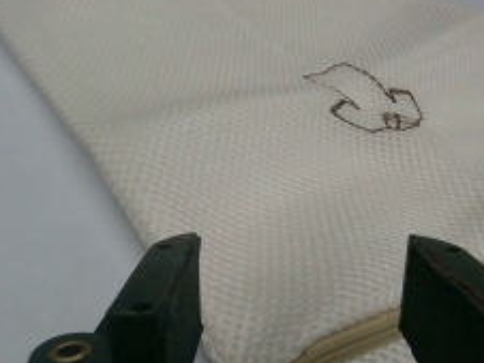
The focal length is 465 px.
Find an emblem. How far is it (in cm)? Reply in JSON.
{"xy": [365, 97], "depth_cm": 26.0}
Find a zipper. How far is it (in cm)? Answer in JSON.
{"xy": [371, 334], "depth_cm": 15.7}
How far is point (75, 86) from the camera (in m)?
0.232
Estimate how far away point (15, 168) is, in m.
0.191
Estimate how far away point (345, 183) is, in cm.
21.1
